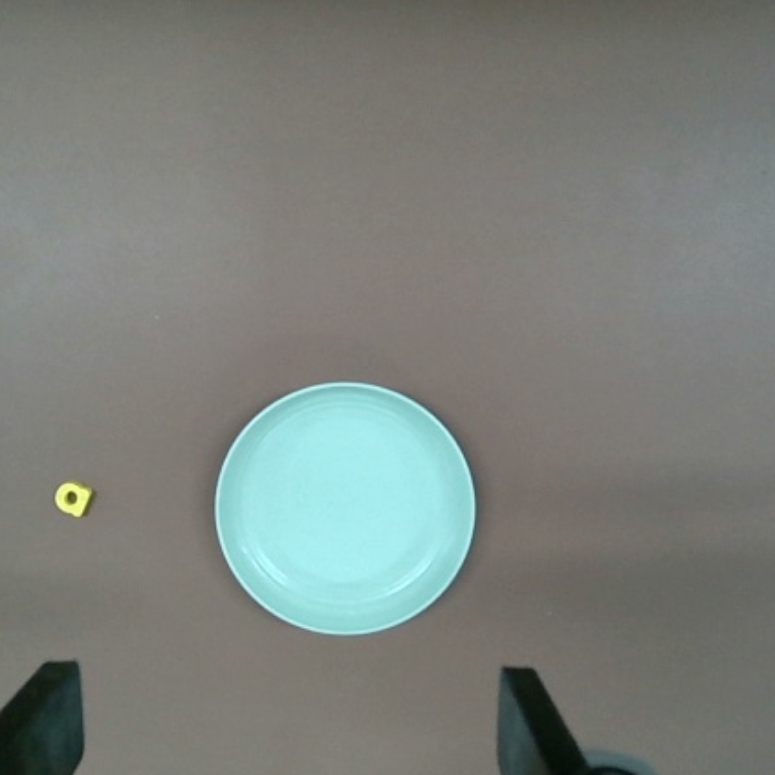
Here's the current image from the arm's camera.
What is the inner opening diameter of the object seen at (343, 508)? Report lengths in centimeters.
18.7 centimeters
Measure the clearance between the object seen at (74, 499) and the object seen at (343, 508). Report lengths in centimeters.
10.5 centimeters
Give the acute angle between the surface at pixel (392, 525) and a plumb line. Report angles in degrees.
89 deg
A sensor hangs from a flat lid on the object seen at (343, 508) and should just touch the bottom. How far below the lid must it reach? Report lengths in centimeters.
1.8 centimeters
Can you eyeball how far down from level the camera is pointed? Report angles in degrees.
85 deg
